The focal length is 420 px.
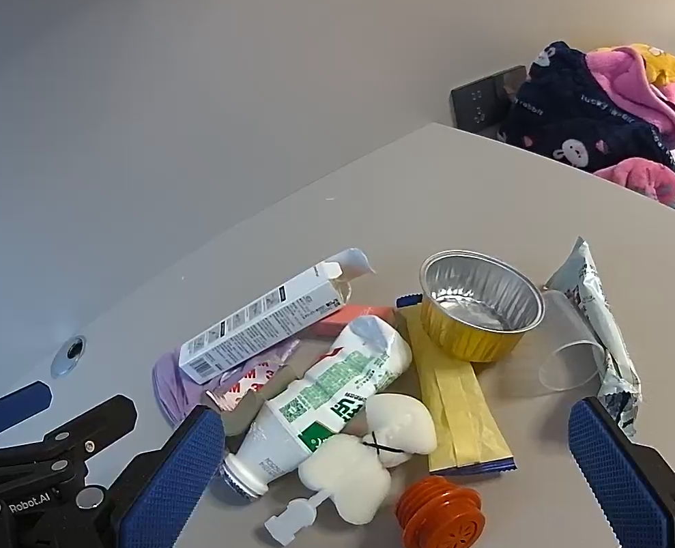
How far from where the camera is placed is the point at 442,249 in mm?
365

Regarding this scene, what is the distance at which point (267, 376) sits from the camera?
0.945 feet

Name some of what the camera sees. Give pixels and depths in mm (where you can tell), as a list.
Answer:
- clear cup (568,351)
- bottle (326,402): 232 mm

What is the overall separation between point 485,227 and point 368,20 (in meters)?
0.314

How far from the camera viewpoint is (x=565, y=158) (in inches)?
19.74

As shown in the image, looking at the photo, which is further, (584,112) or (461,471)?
(584,112)

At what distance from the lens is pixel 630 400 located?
17.2 cm

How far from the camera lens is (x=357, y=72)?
0.495m

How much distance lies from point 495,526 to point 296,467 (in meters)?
0.119

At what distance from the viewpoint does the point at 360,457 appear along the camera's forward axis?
0.207m

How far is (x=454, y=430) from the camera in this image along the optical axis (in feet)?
0.698

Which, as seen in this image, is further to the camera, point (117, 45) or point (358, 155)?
point (358, 155)

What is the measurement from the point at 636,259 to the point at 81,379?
0.556 m

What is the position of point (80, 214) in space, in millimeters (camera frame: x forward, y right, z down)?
(410, -296, -69)

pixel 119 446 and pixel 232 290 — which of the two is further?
pixel 232 290

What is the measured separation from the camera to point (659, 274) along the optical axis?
26.0 centimetres

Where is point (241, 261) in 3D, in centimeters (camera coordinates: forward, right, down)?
(45.2, -10.5, -1.4)

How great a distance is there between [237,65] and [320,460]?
1.347 feet
